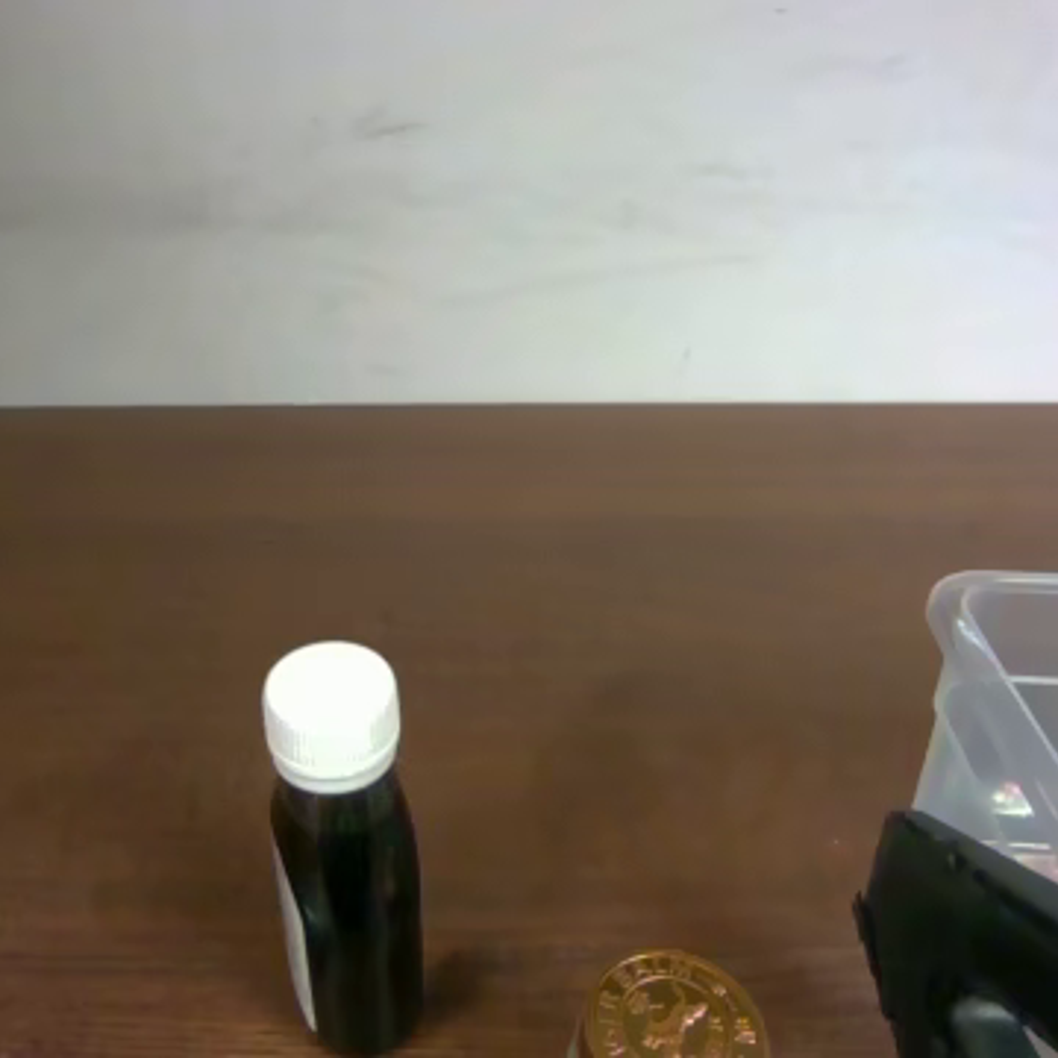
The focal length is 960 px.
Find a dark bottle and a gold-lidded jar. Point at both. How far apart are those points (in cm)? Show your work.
Dark bottle: pixel (345, 853), depth ≈ 21.3 cm
Gold-lidded jar: pixel (668, 1009), depth ≈ 20.5 cm
Gap across the image ≈ 7.7 cm
Depth gap = 21.3 - 20.5 = 0.8 cm
Total distance = √(gap across the image² + depth gap²) = √(7.7² + 0.8²) = 7.7 cm
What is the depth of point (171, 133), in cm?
54.7
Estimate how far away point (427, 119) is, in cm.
54.0
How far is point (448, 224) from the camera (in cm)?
56.8
